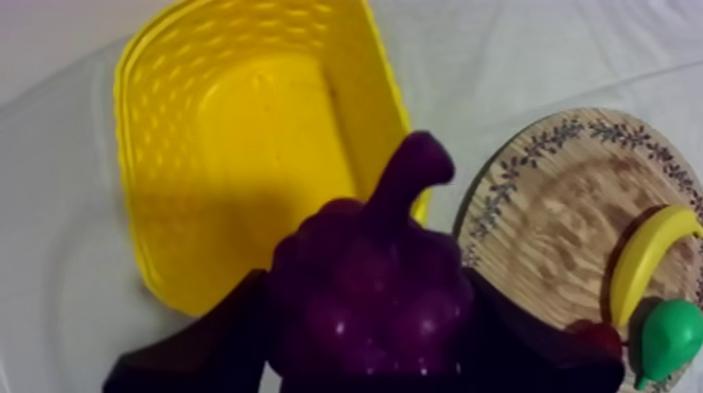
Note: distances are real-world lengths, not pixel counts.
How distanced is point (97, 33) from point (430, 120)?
0.380m

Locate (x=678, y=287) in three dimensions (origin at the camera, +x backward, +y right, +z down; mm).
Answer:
(-324, 354, 95)

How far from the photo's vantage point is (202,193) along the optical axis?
0.336 meters

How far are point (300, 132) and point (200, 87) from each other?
10.6cm

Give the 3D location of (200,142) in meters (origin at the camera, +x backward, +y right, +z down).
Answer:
(-0.352, -0.139, -0.053)

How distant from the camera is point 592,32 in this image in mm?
365

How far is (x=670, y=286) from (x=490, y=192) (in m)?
0.242

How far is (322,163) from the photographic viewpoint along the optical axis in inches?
13.89

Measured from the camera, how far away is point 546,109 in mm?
355

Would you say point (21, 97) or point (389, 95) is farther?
point (21, 97)

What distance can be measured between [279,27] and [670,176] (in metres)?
0.420

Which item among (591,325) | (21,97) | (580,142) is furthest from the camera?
(21,97)

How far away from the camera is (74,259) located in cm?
34.7

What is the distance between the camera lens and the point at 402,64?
36.4 centimetres

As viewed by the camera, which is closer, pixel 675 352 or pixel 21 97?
pixel 675 352

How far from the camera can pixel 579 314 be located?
12.91 inches

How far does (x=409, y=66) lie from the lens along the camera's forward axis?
14.33 inches

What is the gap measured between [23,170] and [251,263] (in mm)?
317

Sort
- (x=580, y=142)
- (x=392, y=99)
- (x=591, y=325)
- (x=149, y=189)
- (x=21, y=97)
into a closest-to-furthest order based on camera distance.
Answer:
(x=392, y=99), (x=149, y=189), (x=591, y=325), (x=580, y=142), (x=21, y=97)

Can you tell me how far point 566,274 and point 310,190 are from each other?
0.248 m

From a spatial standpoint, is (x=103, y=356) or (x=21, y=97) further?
(x=21, y=97)

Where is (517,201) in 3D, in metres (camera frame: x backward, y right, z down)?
(-0.338, 0.147, 0.001)

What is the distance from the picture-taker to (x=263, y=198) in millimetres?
350
